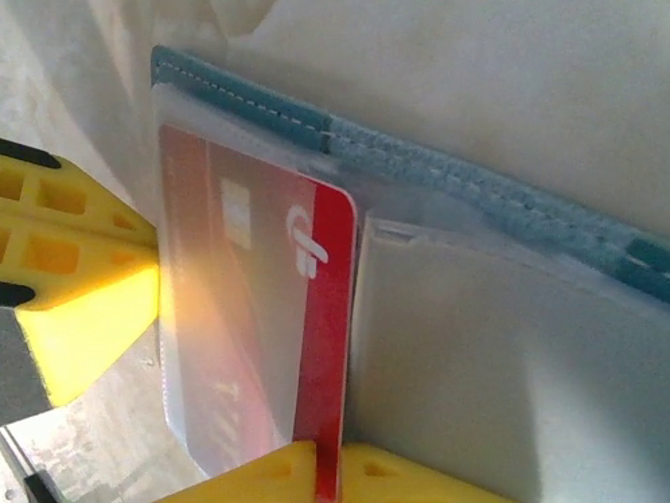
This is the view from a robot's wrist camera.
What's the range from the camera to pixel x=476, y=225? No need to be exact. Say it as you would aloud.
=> Three inches
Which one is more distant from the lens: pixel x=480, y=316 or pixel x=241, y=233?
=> Pixel x=241, y=233
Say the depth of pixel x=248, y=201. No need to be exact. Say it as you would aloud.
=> Four inches
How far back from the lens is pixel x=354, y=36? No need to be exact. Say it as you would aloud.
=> Three inches
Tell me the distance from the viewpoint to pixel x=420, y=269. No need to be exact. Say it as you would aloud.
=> Three inches
